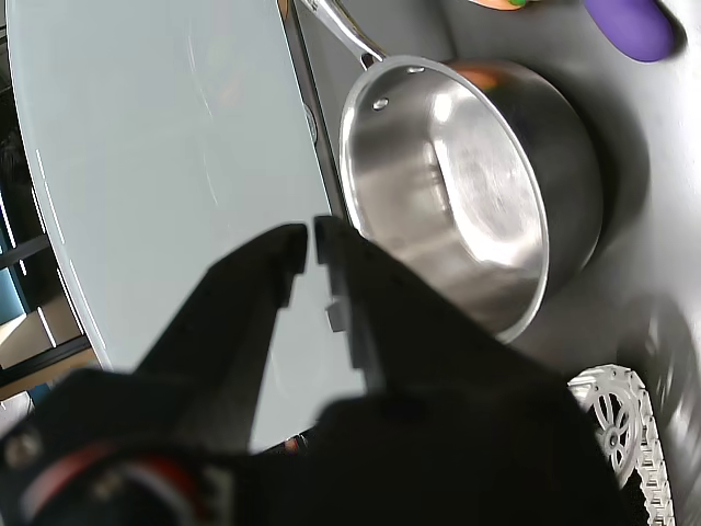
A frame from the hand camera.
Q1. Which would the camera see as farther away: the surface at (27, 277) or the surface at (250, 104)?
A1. the surface at (27, 277)

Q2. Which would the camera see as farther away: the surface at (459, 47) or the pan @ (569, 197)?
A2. the surface at (459, 47)

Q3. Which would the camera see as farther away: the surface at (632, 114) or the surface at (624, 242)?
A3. the surface at (624, 242)

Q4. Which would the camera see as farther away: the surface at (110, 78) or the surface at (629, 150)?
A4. the surface at (110, 78)

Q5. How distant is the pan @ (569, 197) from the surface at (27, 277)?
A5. about 3.566 metres

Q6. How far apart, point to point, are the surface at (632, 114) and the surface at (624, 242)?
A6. about 0.096 metres

